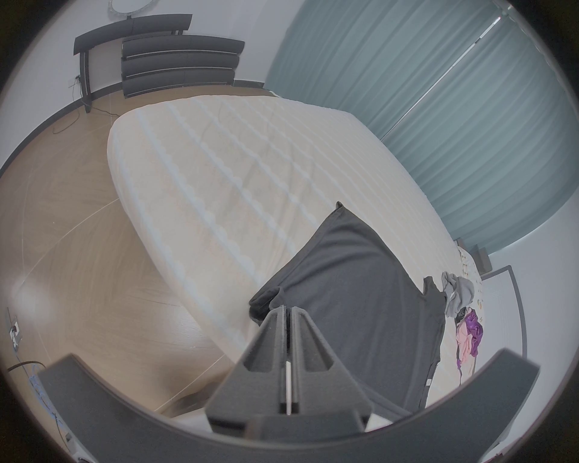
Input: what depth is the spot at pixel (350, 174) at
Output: Approximately 45.6 cm.
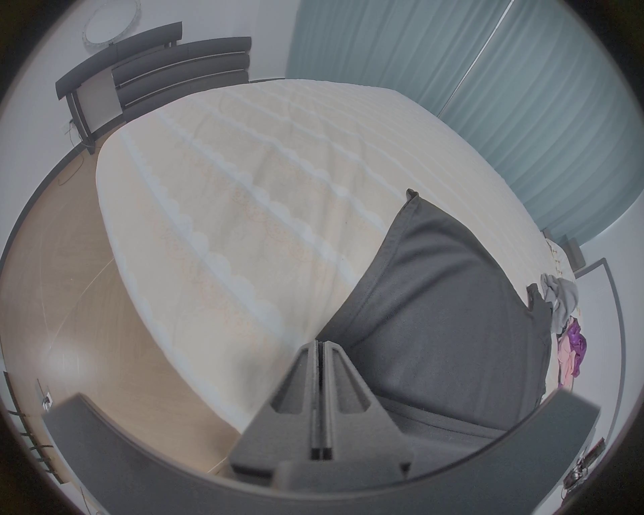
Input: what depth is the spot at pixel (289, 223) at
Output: Approximately 16.5 cm.
